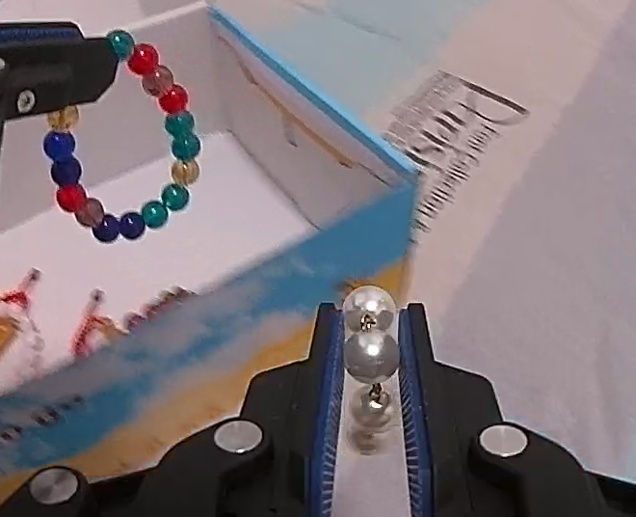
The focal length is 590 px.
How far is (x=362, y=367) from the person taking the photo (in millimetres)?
119

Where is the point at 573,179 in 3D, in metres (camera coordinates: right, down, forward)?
(0.216, -0.063, 0.467)

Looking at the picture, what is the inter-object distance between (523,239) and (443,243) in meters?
0.063

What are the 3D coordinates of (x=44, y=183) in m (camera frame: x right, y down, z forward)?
(-0.212, -0.051, 0.423)

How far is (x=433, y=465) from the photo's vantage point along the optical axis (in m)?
0.079

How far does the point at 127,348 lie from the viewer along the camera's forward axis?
245 millimetres

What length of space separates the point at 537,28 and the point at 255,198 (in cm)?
41.5

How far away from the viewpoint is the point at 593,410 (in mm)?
334

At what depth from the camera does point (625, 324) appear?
375 millimetres

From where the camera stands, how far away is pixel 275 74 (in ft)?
1.189

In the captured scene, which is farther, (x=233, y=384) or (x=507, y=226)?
(x=507, y=226)

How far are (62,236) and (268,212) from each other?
0.160 meters

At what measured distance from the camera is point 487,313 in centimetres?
38.4

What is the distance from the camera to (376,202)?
283 mm

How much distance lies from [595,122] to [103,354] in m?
0.484

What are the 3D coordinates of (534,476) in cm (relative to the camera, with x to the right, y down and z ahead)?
(2.8, 3.0, 7.1)

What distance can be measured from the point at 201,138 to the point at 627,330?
36.6 centimetres

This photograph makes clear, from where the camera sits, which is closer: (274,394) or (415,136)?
(274,394)

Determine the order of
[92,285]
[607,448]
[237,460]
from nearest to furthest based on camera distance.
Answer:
[237,460]
[607,448]
[92,285]

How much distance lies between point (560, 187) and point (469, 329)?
170 mm

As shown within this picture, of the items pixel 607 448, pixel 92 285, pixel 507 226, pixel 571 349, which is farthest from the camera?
pixel 507 226

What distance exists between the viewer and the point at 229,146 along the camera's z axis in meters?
0.481
